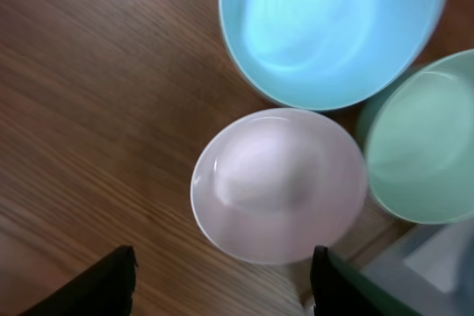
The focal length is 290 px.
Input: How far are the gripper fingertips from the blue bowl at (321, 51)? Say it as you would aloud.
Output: seventeen centimetres
